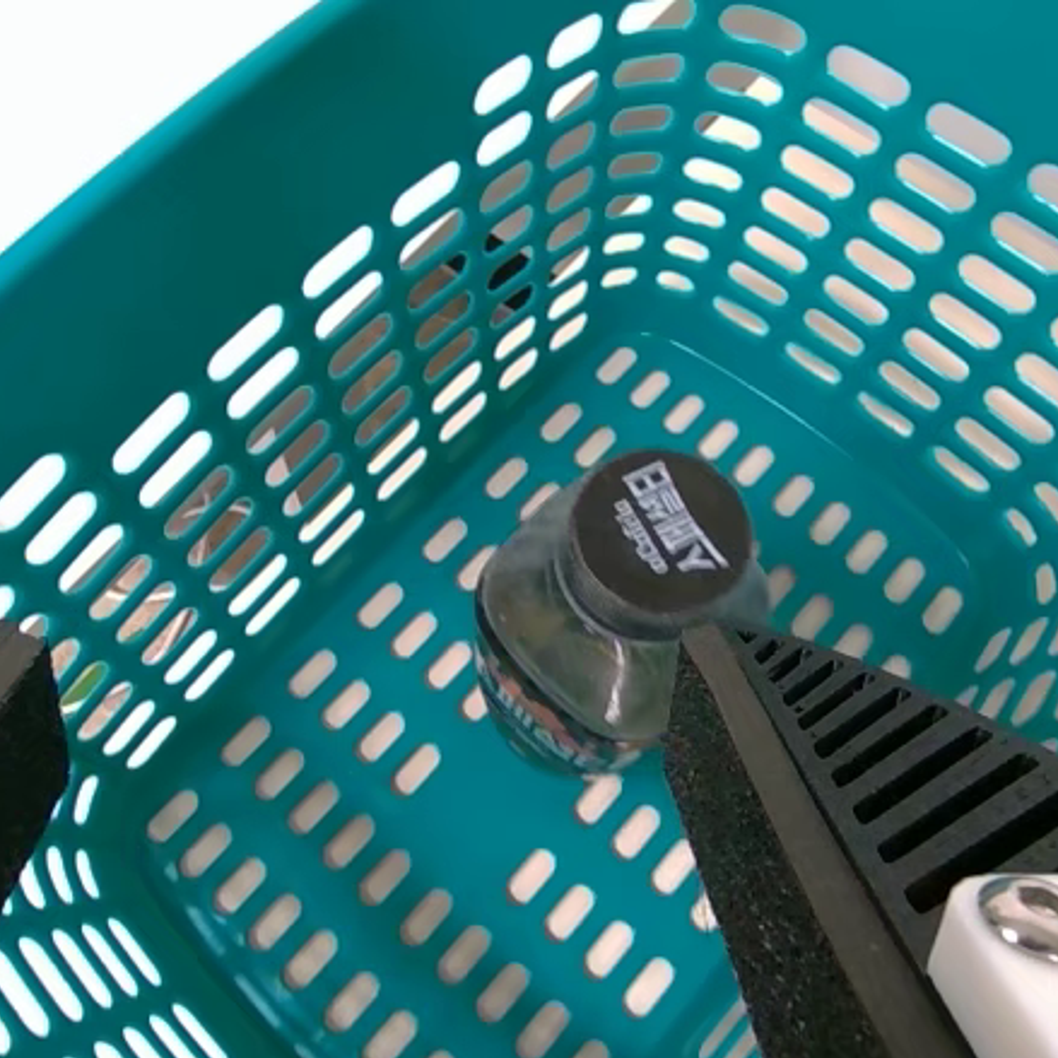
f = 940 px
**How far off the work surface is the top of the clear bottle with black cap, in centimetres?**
The top of the clear bottle with black cap is 15.8 cm above the work surface.

